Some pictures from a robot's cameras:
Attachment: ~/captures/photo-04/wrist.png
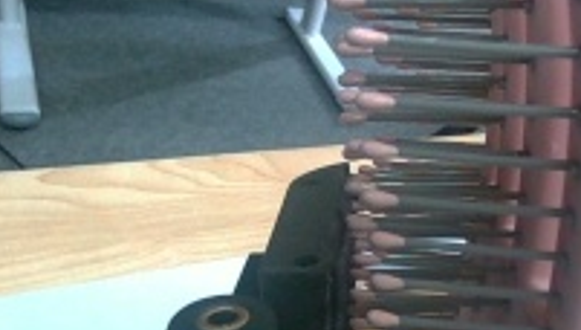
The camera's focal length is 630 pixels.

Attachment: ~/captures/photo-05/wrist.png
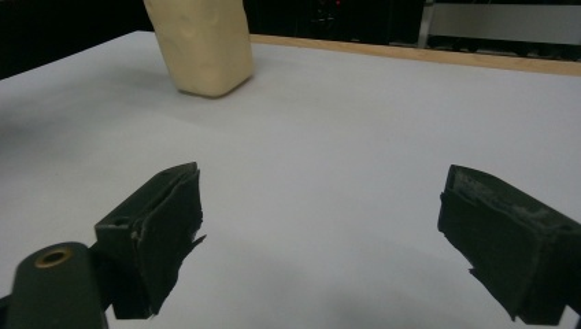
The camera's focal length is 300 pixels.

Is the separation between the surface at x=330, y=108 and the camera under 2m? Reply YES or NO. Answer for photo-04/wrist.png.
YES
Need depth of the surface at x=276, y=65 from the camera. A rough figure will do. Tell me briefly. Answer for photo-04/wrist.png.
The scene depth at the surface at x=276, y=65 is 1.7m.
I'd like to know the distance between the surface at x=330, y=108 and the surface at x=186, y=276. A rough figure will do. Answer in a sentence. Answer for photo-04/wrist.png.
The estimated distance from the surface at x=186, y=276 to the surface at x=330, y=108 is 1.3m.
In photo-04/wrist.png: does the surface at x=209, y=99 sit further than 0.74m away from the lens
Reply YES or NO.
YES
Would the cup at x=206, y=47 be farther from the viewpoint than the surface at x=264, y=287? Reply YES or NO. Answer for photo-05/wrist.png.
YES
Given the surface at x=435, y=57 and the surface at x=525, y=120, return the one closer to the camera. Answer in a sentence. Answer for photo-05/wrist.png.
Of the surface at x=435, y=57 and the surface at x=525, y=120, the one in front from the camera's view is the surface at x=525, y=120.
